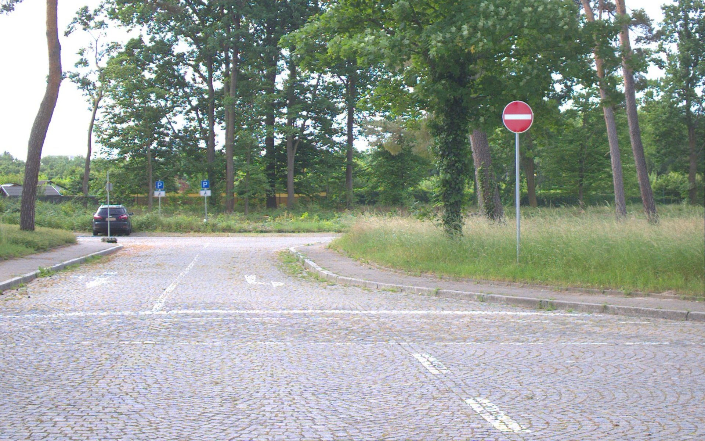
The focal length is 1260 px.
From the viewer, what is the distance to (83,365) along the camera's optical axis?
11.5m

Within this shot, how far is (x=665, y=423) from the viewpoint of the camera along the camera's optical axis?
29.0ft

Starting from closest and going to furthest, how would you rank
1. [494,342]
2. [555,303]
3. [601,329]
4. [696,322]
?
[494,342], [601,329], [696,322], [555,303]

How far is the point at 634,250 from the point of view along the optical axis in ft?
69.1

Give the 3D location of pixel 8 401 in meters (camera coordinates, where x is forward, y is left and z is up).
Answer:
(9.50, 2.58, -1.39)

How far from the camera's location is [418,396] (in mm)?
9961

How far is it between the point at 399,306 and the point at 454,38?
7.72 meters

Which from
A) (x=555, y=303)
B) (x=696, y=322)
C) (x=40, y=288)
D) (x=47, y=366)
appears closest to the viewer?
(x=47, y=366)

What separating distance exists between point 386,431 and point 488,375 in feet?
9.88

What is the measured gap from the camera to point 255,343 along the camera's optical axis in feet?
44.7

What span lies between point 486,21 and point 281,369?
47.0ft

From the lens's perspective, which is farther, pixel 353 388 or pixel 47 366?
pixel 47 366

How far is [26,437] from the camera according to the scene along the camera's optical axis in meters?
8.02

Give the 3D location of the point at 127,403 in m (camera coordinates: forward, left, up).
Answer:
(9.40, 1.66, -1.39)

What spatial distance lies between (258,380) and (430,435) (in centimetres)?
279

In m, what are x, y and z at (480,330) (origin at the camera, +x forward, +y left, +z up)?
(15.50, -1.61, -1.40)

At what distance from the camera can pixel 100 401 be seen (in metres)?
9.41

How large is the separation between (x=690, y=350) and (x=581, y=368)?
7.22ft

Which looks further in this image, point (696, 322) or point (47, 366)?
point (696, 322)

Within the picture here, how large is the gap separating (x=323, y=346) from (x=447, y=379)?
2.68 meters

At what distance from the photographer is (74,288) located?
22.2 meters

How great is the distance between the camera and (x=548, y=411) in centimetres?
935

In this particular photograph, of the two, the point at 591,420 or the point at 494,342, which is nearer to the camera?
the point at 591,420
